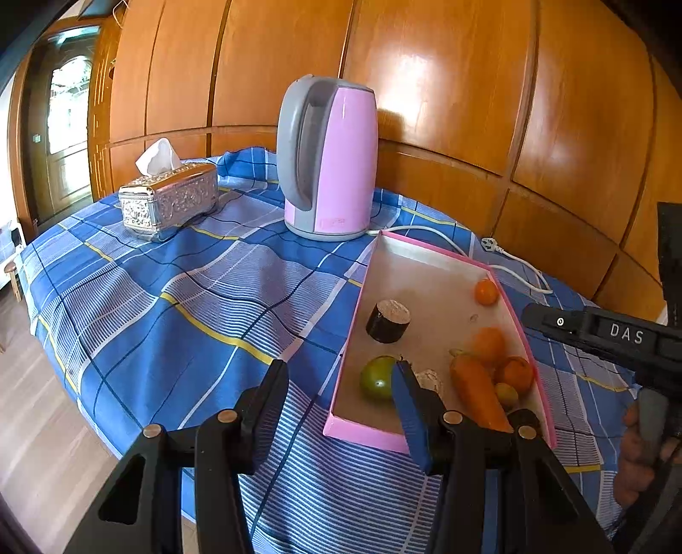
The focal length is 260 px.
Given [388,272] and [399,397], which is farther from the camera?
[388,272]

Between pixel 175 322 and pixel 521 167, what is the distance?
63.5cm

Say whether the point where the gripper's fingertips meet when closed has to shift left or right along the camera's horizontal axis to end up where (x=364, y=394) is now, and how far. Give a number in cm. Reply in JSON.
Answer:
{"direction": "right", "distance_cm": 2.0}

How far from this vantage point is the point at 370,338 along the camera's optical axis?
0.23 metres

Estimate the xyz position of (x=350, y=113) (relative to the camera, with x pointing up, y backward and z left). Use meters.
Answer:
(0.243, -0.286, -0.017)

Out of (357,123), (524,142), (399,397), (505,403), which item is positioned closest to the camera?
(399,397)

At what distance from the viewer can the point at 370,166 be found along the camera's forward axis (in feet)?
1.16

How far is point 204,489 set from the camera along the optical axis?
4.4cm

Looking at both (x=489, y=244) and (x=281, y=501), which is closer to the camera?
(x=281, y=501)

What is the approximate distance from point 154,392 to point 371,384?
0.17m

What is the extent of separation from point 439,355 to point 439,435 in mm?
176

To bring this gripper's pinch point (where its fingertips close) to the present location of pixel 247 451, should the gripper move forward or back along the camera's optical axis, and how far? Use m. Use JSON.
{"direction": "back", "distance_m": 0.066}

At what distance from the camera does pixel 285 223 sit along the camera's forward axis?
41.2cm

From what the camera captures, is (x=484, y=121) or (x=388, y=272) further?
(x=484, y=121)

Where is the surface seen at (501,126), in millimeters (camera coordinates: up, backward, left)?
(342, -365, -330)

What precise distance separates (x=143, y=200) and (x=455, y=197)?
0.59 m

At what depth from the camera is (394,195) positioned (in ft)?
1.68

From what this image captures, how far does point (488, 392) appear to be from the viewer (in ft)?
0.57

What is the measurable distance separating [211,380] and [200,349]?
35 mm

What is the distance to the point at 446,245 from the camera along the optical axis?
18.10 inches

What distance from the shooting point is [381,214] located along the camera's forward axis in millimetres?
522

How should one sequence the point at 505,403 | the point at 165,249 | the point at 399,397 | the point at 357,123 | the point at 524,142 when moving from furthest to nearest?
the point at 524,142, the point at 165,249, the point at 357,123, the point at 505,403, the point at 399,397

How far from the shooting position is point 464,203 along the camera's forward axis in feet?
1.60

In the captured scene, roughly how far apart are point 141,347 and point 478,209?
2.006 ft

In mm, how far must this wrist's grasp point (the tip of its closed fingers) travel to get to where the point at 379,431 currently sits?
49

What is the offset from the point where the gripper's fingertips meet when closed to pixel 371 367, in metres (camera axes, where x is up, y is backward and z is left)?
(-0.015, -0.045, -0.023)

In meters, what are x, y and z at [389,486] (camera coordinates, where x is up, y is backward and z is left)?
(-0.121, -0.132, -0.033)
